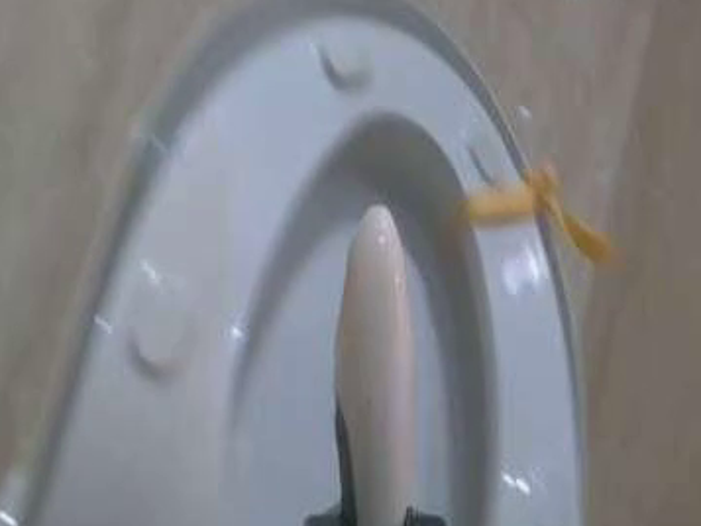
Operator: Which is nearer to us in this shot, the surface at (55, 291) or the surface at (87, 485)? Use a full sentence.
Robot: Between the surface at (55, 291) and the surface at (87, 485), the one closer to the camera is the surface at (87, 485).
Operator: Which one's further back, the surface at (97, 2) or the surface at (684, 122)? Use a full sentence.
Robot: Checking the surface at (97, 2) against the surface at (684, 122), the farther from the camera turns out to be the surface at (684, 122).
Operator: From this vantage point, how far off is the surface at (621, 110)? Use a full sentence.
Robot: The depth at the surface at (621, 110) is 99.5 cm.
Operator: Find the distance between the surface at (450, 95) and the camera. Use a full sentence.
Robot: The depth at the surface at (450, 95) is 53.1 cm.
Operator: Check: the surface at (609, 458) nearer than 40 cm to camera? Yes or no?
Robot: No
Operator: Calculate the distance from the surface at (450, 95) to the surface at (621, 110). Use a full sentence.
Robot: The segment joining the surface at (450, 95) and the surface at (621, 110) has a length of 57.5 cm.
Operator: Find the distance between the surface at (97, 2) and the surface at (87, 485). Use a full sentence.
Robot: A straight line from the surface at (97, 2) to the surface at (87, 485) would be 47.7 cm long.
